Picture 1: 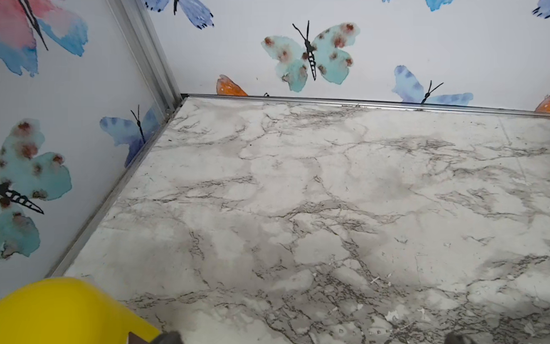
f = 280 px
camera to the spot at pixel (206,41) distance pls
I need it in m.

0.488 m.

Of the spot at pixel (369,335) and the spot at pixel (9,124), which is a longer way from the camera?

The spot at pixel (9,124).

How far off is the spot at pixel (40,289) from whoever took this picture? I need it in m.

0.177 m.

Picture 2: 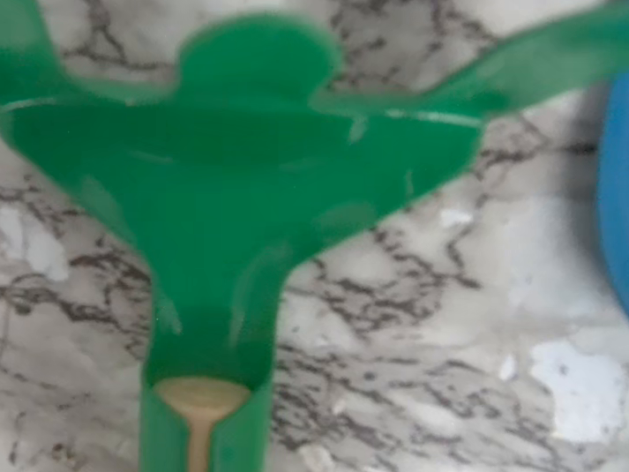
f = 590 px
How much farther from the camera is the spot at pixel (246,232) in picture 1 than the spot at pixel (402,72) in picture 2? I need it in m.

0.229 m.

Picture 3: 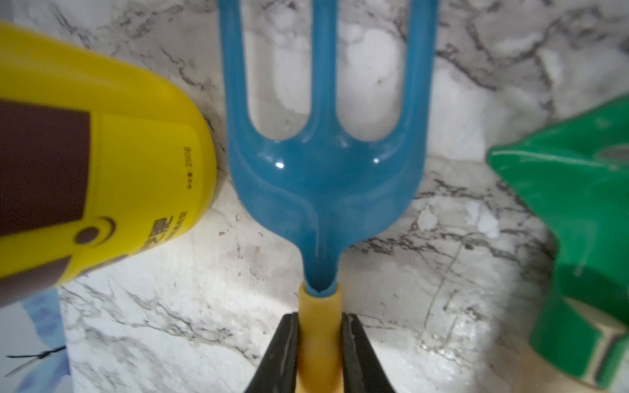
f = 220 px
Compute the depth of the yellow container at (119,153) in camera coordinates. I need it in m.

0.062 m.

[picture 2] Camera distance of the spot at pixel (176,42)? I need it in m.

0.089 m.

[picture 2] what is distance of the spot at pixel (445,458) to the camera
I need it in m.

0.106 m.

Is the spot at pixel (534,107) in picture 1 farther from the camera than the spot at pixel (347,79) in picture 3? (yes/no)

Yes.

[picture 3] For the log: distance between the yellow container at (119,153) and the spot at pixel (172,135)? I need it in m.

0.019 m.

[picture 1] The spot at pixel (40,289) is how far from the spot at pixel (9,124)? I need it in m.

0.248 m.

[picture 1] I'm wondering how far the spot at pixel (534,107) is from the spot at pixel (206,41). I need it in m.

0.547 m.

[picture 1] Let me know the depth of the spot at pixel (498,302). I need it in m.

0.235 m.

